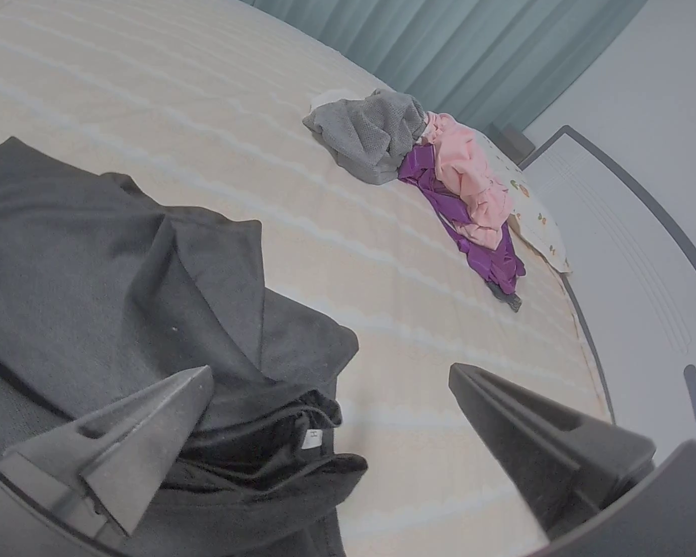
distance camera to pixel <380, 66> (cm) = 111.8
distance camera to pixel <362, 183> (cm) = 33.6
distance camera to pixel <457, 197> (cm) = 42.2
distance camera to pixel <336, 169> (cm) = 31.7
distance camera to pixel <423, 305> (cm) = 27.6
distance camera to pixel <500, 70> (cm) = 103.3
